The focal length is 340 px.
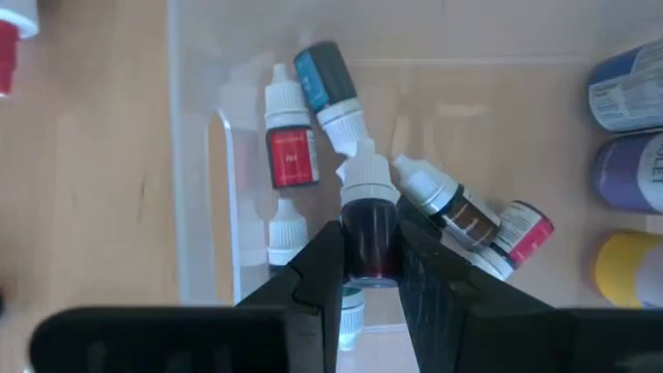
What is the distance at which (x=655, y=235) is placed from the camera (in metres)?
0.140

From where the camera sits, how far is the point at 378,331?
14.7 cm

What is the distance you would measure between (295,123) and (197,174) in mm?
49

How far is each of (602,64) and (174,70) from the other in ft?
0.604

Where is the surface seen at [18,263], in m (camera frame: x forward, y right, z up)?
(0.136, -0.128, -0.031)

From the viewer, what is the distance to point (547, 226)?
0.433 ft

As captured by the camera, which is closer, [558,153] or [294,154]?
[294,154]

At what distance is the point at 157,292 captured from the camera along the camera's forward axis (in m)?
0.140

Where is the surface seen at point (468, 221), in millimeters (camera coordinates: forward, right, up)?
(129, 53, -13)

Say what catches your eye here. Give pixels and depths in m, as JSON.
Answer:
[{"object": "tiny dark red dropper bottle", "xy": [370, 223], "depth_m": 0.095}]

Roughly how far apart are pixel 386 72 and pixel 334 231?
8.3 centimetres

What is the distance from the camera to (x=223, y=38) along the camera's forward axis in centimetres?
13.9

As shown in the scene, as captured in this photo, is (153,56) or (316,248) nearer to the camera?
(316,248)

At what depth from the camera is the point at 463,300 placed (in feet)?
0.201

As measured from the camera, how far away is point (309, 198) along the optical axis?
141 millimetres

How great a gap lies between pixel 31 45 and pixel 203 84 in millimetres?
69

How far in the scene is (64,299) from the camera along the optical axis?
0.137 m

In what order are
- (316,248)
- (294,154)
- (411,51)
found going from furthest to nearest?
(411,51)
(294,154)
(316,248)
